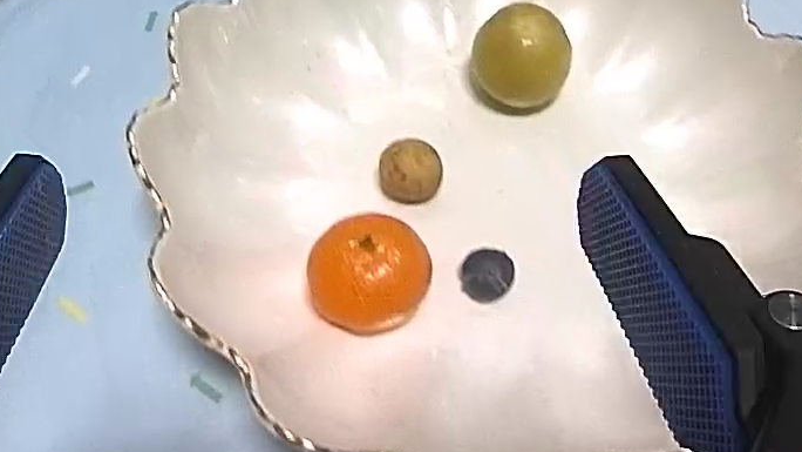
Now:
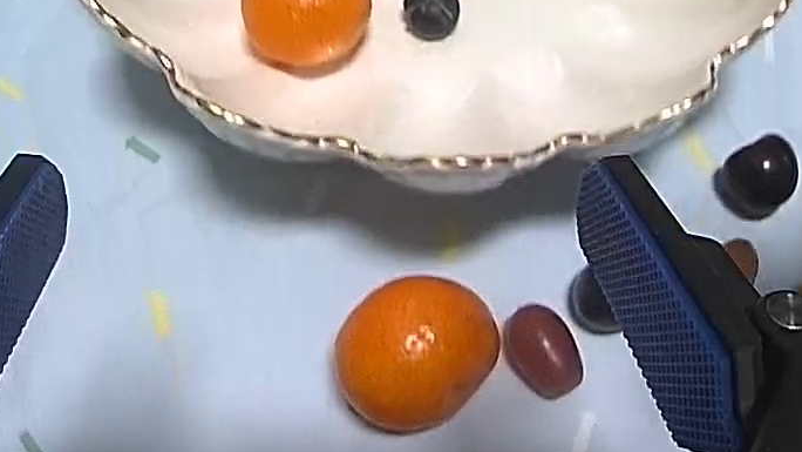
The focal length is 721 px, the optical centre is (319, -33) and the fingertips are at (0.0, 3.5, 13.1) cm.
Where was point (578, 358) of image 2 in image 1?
out of view
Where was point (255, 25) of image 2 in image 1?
[318, 289]
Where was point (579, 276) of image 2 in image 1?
out of view
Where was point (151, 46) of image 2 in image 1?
[217, 338]
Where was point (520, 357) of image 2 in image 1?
out of view
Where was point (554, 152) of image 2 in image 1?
out of view
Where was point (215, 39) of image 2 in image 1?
[277, 294]
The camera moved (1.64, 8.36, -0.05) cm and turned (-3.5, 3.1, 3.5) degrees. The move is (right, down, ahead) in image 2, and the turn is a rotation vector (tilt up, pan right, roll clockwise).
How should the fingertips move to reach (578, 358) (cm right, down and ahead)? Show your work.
Match in image 1: out of view, so can't triangulate
Depth by eye ≈ 17.3 cm
Right of the camera ≈ 7.3 cm
Down from the camera ≈ 11.1 cm
Offset = (right, down, depth) − fingertips = (7.3, 11.1, 17.3) − (0.0, 3.5, 13.1) = (7.3, 7.6, 4.2) cm
Between the fingers? no
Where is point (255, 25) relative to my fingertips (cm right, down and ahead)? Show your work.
Match in image 1: (318, 289)
Lens distortion: too large to triangulate
Depth by eye ≈ 25.0 cm
Right of the camera = (x − centre x) × depth ÷ focal length = (255 − 319) × 25.0 ÷ 721 = -2.2 cm
Down from the camera = (y − centre y) × depth ÷ focal length = (25 − (-33)) × 25.0 ÷ 721 = 2.0 cm
Offset = (right, down, depth) − fingertips = (-2.2, 2.0, 25.0) − (0.0, 3.5, 13.1) = (-2.2, -1.5, 11.9) cm
Between the fingers? no
